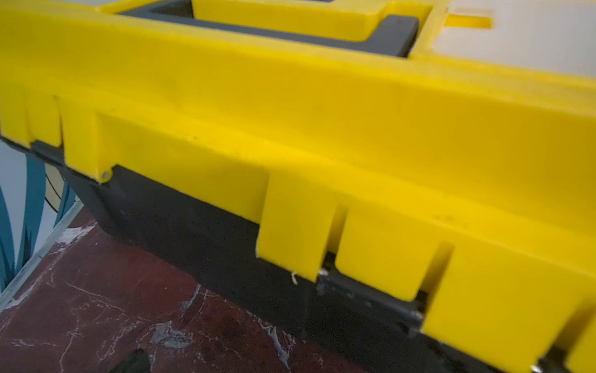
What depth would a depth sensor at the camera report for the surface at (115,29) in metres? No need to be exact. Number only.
0.09
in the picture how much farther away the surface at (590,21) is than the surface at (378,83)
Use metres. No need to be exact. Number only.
0.04
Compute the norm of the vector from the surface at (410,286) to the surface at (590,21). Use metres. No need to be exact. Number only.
0.12
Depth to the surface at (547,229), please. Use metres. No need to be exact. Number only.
0.06
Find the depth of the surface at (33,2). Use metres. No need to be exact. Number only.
0.12
